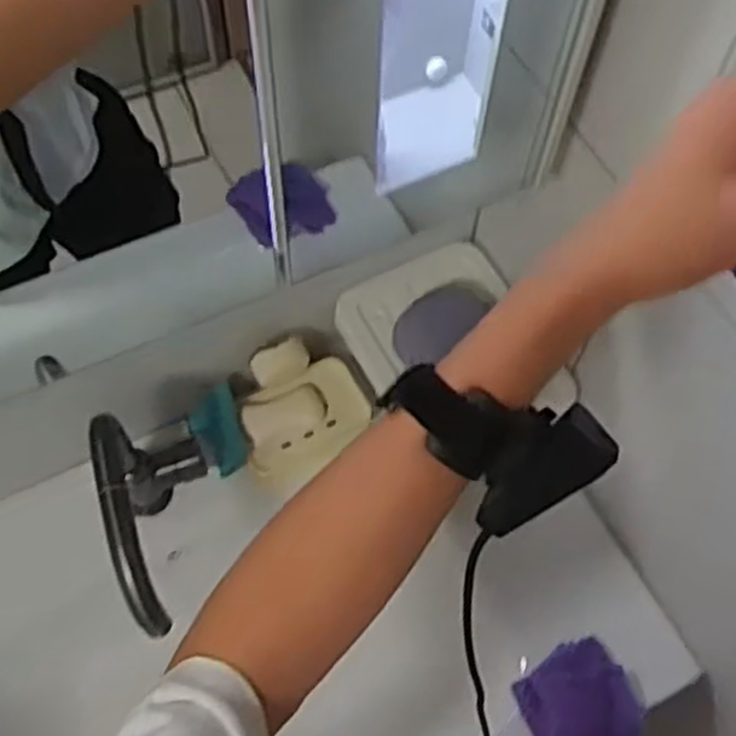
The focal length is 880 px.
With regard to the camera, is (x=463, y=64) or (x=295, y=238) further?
(x=295, y=238)

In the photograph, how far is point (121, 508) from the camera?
63.1 cm

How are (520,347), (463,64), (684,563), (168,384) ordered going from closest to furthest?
(520,347), (463,64), (684,563), (168,384)

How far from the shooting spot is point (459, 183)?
86.6cm

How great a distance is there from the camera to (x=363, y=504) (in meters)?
0.378

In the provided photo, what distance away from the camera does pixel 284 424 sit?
881 millimetres

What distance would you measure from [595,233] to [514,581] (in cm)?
59.6

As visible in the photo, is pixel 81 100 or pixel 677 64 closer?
pixel 677 64

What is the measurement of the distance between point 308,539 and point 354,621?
5.7 centimetres

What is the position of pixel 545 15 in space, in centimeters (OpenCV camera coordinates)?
(12.9, -25.6, 64.6)

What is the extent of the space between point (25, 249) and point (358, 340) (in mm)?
390

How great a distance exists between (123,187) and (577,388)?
0.610 meters

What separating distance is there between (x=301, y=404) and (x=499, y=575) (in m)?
0.260

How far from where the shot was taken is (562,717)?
760 mm

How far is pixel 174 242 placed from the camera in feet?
4.001

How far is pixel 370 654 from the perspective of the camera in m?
0.840

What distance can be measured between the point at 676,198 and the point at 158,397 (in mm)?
646

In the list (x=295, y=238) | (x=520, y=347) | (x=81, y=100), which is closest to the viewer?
(x=520, y=347)

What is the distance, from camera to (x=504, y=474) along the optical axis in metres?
0.411

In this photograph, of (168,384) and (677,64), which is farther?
(168,384)

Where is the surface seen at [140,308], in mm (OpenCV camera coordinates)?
(-311, -81, 1220)

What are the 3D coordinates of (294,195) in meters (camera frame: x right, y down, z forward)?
(-0.087, -0.205, 1.054)

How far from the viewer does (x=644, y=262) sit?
335 millimetres
